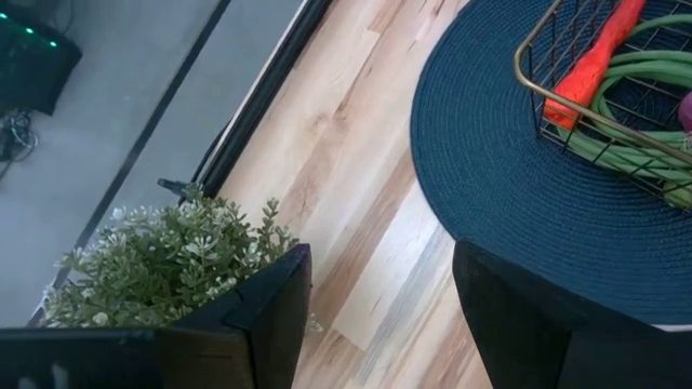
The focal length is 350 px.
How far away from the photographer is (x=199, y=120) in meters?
1.696

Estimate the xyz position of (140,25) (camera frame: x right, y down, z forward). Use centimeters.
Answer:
(-123.4, -102.0, 204.2)

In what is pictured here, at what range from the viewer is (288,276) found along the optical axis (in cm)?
8.1

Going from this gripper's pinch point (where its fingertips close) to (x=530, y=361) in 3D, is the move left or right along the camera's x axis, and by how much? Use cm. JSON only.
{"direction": "right", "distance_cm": 2.6}

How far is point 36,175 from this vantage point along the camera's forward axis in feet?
6.814

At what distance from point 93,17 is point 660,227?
2.970 m

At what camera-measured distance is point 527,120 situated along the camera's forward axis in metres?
0.351

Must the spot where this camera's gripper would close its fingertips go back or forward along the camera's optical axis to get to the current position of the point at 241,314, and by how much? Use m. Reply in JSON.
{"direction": "back", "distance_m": 0.047}

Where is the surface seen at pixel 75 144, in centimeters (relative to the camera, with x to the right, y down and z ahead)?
(-159.2, -31.4, 201.1)

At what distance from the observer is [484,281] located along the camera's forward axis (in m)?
0.085

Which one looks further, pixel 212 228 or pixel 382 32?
pixel 382 32

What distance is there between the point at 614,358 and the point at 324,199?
36.9 cm

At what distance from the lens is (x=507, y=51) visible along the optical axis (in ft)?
1.229

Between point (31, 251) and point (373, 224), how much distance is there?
2.400 m

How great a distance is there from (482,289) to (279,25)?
1804 mm

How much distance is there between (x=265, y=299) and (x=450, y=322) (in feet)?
1.000

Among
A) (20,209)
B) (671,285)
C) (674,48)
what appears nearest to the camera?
(671,285)

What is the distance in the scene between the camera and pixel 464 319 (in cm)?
33.0

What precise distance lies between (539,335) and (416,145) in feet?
1.091

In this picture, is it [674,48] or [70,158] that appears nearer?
[674,48]

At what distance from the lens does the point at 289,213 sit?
1.390 ft

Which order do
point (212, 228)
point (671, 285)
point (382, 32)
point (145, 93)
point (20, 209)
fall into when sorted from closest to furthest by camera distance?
point (212, 228)
point (671, 285)
point (382, 32)
point (145, 93)
point (20, 209)

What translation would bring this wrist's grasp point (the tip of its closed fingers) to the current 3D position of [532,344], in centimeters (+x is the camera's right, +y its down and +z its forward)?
(2.6, 0.9, -4.2)

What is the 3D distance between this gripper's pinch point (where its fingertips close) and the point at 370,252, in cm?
27.2

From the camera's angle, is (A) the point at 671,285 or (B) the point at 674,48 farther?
(B) the point at 674,48

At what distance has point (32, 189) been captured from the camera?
6.747 feet

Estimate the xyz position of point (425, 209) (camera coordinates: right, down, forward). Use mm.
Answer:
(80, 11, 367)
